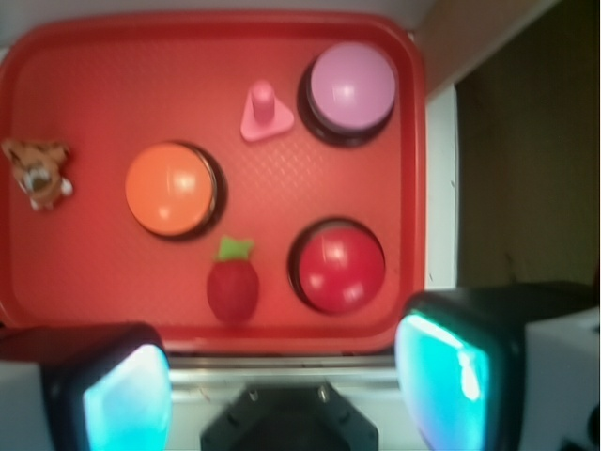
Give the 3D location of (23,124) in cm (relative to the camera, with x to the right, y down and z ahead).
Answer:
(-25.7, -10.3, 27.9)

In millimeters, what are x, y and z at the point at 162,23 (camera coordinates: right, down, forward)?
(-112, -190, 271)

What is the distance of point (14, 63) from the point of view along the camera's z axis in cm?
27.4

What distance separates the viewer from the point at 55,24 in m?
0.272

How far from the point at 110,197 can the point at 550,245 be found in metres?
0.372

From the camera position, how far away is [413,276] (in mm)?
276

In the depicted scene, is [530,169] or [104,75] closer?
[530,169]

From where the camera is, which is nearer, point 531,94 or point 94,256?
point 531,94

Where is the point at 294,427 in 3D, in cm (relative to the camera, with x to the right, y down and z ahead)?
(0.7, 16.1, 24.6)

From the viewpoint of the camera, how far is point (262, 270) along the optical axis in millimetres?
283

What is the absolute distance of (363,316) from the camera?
28.4cm

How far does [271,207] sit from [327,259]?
0.248 feet

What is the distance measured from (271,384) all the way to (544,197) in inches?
10.39

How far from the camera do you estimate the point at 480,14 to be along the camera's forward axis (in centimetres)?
18.3

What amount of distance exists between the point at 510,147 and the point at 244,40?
255 millimetres

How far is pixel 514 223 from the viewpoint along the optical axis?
0.829ft

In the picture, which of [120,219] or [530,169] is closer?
[530,169]

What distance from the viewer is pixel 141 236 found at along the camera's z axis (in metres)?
0.283

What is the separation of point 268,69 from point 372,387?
306 millimetres

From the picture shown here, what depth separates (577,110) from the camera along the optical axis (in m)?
0.184

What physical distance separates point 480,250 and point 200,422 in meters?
0.303
